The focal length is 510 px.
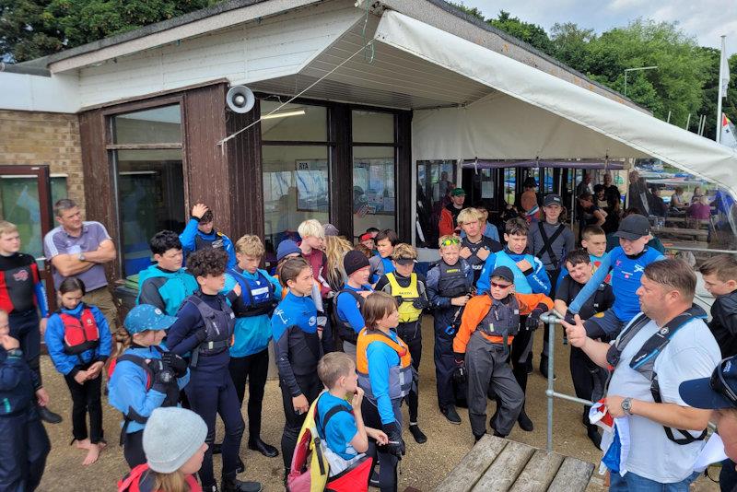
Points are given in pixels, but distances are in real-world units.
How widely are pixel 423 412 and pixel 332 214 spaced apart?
3.38 meters

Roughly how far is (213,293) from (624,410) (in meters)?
2.54

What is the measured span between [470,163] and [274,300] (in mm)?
5198

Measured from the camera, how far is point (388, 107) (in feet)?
26.8

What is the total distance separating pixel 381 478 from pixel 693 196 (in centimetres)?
847

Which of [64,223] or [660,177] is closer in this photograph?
[64,223]

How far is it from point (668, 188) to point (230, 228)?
31.7ft

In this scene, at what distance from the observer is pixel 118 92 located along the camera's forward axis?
6.79 m

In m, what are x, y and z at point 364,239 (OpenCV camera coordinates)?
(-0.05, -0.08, 5.86)

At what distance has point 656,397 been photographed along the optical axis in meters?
2.28

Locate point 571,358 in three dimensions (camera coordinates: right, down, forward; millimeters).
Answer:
(1854, 1030, 4613)

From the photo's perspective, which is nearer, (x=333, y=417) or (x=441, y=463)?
(x=333, y=417)

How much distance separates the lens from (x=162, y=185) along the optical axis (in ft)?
23.2

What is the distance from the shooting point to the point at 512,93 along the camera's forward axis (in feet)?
14.2

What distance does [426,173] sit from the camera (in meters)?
8.65

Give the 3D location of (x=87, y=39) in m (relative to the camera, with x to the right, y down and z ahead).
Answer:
(-9.13, -6.71, 16.39)

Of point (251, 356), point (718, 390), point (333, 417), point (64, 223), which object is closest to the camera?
point (718, 390)

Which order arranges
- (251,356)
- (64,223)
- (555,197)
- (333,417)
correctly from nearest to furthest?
(333,417)
(251,356)
(64,223)
(555,197)

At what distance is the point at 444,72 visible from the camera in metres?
6.06

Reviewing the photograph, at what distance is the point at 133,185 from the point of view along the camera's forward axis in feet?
24.2

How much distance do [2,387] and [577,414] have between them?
471cm

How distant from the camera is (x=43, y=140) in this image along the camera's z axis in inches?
282
